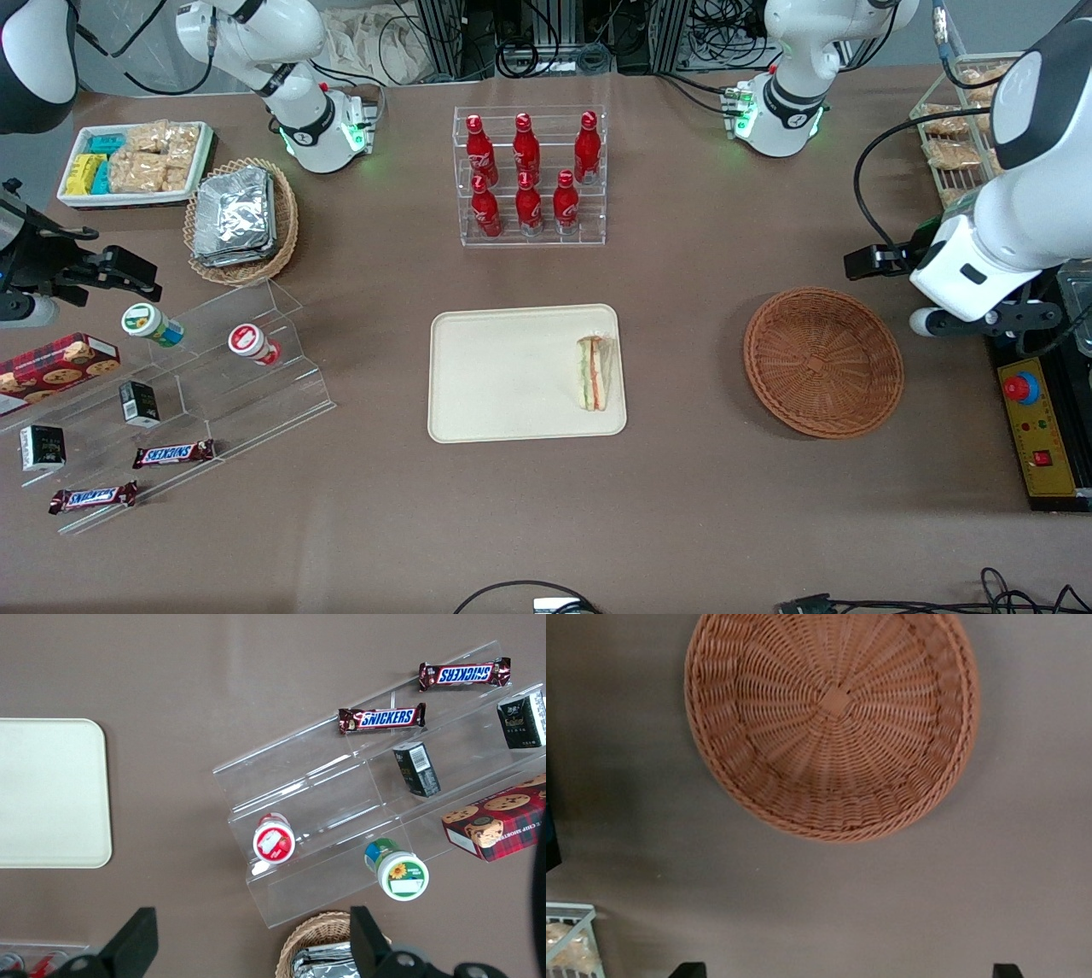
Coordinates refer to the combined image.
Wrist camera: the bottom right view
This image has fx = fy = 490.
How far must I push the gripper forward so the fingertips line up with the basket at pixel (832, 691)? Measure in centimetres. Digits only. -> 37.0
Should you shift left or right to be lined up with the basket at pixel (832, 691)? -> left
